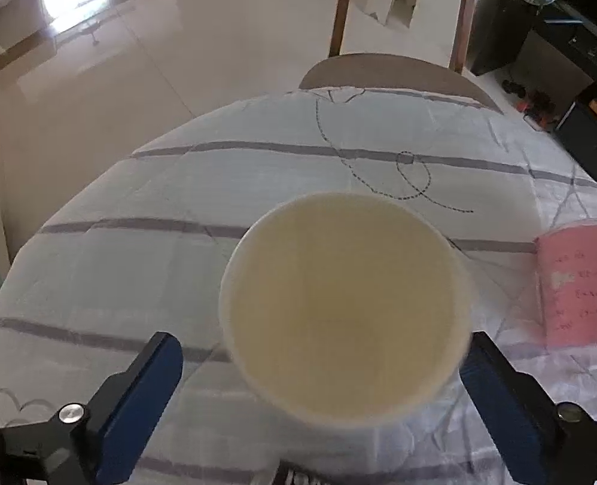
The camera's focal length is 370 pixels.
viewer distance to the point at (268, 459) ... 15cm
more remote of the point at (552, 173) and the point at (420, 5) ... the point at (420, 5)
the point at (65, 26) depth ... 168cm
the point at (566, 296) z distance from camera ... 15cm
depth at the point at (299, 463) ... 15cm
